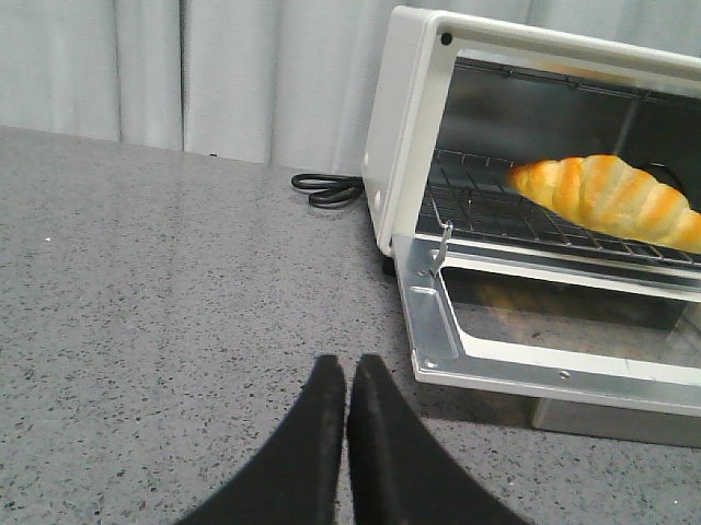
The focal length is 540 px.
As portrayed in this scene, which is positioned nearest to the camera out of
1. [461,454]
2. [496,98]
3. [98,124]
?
[461,454]

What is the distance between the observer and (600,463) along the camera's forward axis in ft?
0.946

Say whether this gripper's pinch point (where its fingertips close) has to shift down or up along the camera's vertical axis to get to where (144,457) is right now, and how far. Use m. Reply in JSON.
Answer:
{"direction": "down", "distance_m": 0.064}

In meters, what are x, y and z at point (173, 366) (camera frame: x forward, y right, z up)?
(0.302, -0.099, -0.070)

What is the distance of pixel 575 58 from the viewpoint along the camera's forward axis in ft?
1.199

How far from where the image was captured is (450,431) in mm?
291

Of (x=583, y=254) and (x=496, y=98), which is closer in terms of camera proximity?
(x=583, y=254)

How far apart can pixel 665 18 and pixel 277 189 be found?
51.1 cm

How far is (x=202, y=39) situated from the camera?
603 millimetres

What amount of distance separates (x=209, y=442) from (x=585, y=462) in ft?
0.635

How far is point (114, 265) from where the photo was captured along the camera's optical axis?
39.2 cm

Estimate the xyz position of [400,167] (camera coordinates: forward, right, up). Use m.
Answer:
(0.392, 0.036, 0.053)

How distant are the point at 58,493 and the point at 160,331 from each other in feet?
0.384

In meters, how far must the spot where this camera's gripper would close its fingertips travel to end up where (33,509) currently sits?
0.174

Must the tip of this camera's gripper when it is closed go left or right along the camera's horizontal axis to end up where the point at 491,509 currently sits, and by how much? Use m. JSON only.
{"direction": "right", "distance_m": 0.017}

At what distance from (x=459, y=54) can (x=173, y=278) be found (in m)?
0.260

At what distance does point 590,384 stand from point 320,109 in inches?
18.11

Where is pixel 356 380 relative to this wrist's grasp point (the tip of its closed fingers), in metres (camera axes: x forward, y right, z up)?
(-0.017, 0.001, 0.007)

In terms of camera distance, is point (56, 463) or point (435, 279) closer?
point (56, 463)

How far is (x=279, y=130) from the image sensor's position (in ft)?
2.161

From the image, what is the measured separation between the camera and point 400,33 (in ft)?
1.477

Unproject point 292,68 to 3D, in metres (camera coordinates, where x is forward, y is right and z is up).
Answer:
(0.628, -0.067, 0.200)

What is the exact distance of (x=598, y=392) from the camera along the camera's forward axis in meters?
0.284

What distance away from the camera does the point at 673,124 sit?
0.532 metres

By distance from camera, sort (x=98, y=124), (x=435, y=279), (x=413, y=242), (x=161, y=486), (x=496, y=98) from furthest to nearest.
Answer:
(x=98, y=124), (x=496, y=98), (x=413, y=242), (x=435, y=279), (x=161, y=486)

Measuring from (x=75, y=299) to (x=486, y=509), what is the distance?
342 mm

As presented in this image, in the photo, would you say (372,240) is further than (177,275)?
Yes
